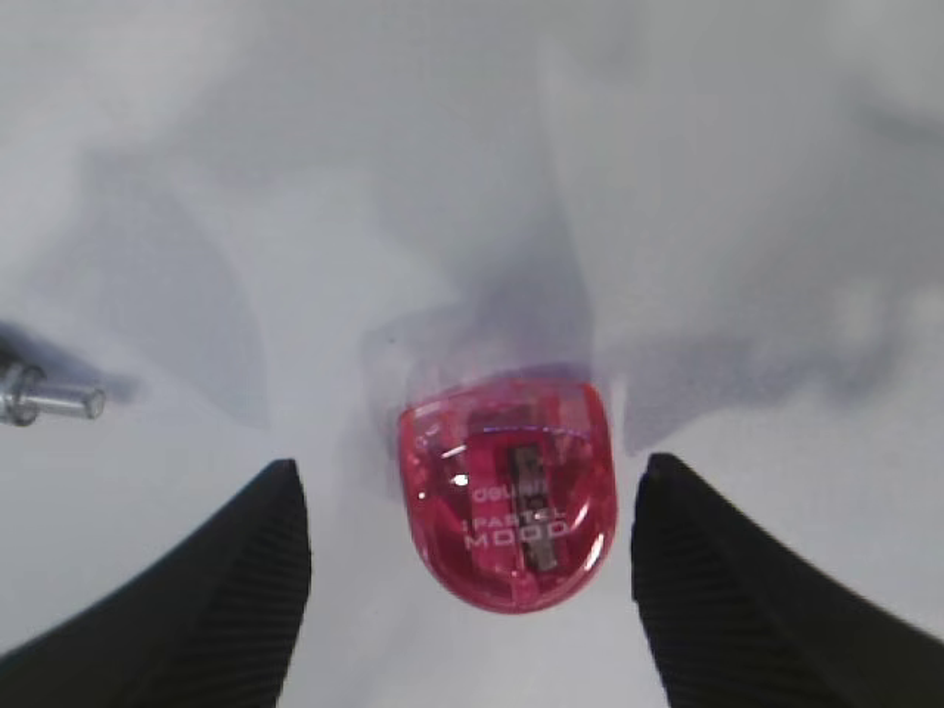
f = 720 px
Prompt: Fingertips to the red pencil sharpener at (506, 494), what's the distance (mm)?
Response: 7mm

